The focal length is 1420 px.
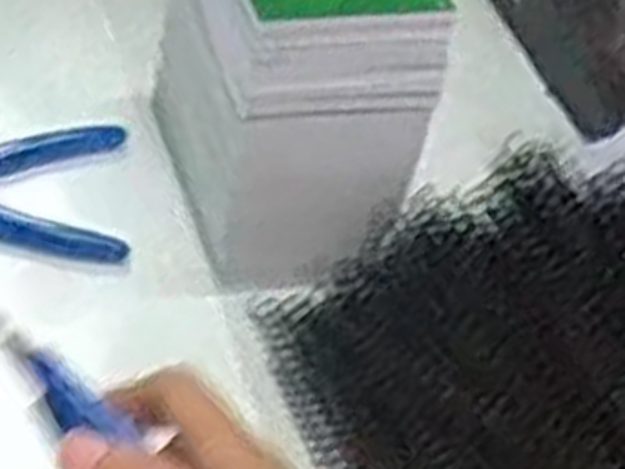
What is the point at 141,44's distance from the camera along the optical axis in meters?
0.72

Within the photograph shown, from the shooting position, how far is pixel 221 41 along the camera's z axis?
57.8cm

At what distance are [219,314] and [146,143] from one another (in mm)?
108

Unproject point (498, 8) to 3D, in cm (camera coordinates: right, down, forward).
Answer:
(10.1, -12.3, 78.4)

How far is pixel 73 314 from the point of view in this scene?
23.14 inches

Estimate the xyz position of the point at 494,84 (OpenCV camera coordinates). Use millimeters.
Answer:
(97, -80, 767)

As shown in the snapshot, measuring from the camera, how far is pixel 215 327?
0.59 metres

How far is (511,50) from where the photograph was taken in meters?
0.77

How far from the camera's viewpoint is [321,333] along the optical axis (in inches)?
22.65

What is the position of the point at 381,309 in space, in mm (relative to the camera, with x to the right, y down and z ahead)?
(28, 30, 568)

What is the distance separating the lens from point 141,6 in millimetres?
750

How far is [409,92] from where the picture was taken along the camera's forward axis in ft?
1.85

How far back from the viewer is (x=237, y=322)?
1.957ft
